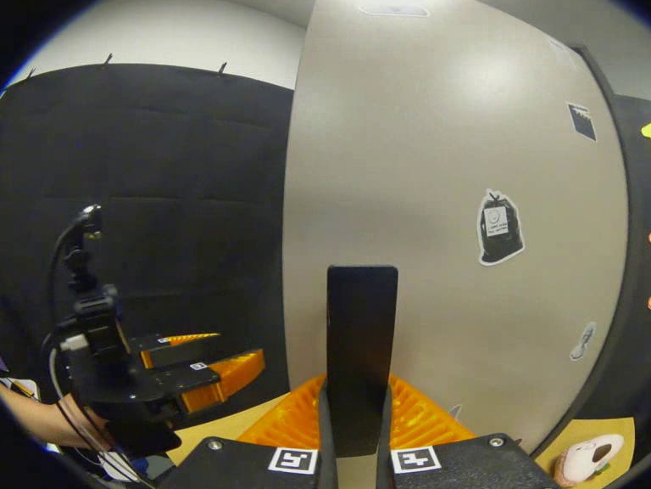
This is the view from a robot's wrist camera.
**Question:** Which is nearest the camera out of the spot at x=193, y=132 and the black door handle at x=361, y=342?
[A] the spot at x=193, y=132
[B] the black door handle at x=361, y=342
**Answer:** B

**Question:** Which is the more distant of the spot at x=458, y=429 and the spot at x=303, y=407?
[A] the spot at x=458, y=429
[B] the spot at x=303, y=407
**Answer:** B

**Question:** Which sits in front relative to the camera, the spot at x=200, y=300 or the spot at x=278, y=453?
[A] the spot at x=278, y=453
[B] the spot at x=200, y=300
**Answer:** A

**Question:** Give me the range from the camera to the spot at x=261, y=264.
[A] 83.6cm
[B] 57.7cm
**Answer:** B

